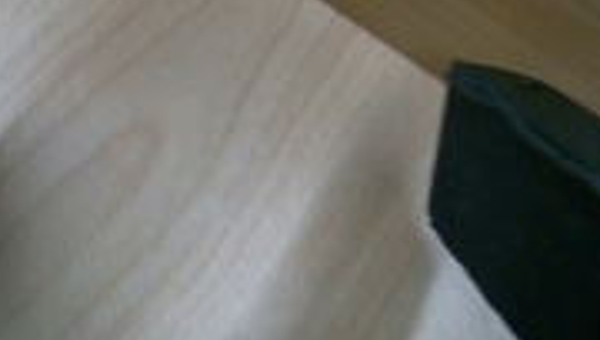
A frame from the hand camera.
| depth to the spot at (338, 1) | 12 cm |
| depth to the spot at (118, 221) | 10 cm |
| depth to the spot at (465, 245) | 9 cm |
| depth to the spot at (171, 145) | 11 cm |
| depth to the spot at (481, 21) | 11 cm |
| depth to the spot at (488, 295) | 9 cm |
